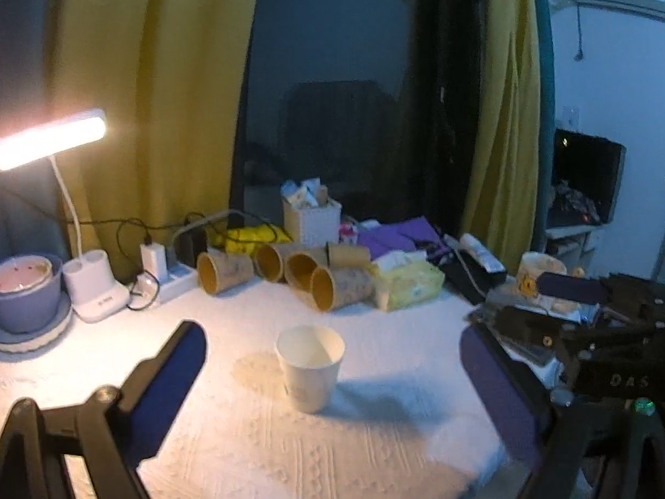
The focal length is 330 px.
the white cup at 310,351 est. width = 2.2 inches.
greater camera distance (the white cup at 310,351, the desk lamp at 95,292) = The desk lamp.
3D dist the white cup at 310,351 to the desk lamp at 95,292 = 15.2 inches.
